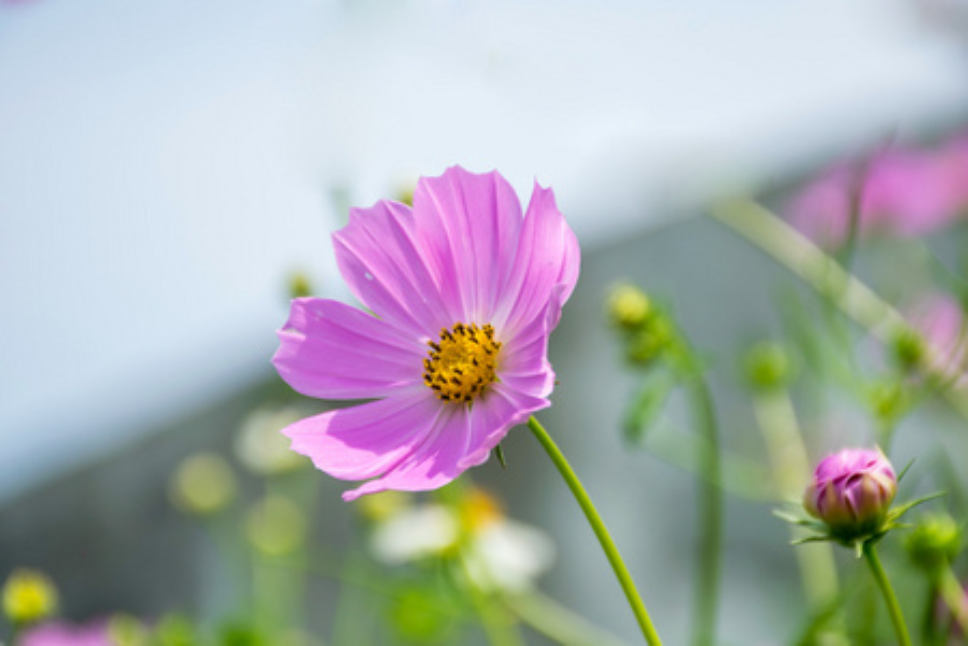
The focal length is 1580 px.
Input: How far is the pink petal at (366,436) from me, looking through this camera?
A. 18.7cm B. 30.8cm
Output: B
